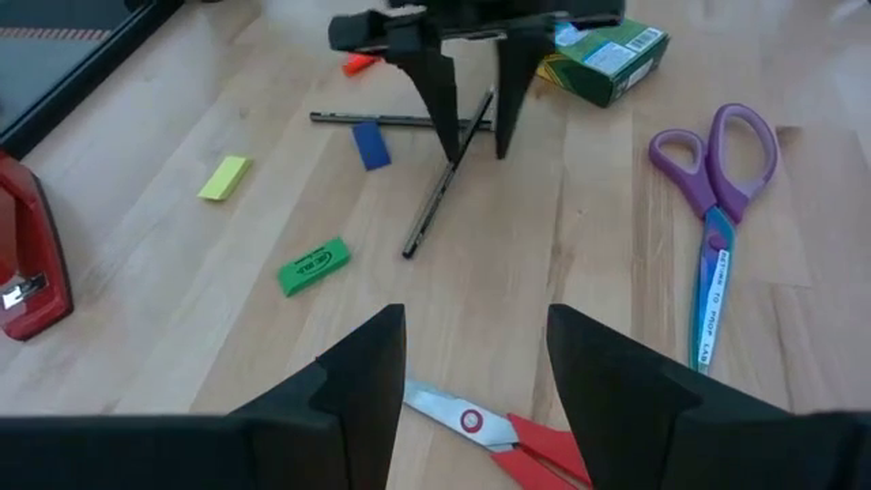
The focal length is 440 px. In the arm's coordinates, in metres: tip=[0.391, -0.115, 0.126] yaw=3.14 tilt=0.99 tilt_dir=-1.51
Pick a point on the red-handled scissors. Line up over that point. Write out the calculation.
Red-handled scissors: at (477, 422)
Spot straight below the gripper: (486, 445)
Offset right in the picture ≈ -0.004 m
Offset up in the picture ≈ 0.011 m
Picture right, in the arm's axes = (cos(yaw), sin(yaw)) = (cos(3.14), sin(3.14)) = (-1.000, 0.002)
Picture up, in the arm's axes = (-sin(yaw), cos(yaw)) = (-0.002, -1.000)
Move = offset right × picture right + offset up × picture up = -0.004 × (-1.000, 0.002) + 0.011 × (-0.002, -1.000) = (0.004, -0.011) m
Goal = tip + move = (0.391, -0.115) + (0.004, -0.011) = (0.395, -0.126) m
Length of the move = √(0.004² + (-0.011)²) = 0.012 m
Lined up already (within 0.02 m)? 0.012 < 0.02, so yes
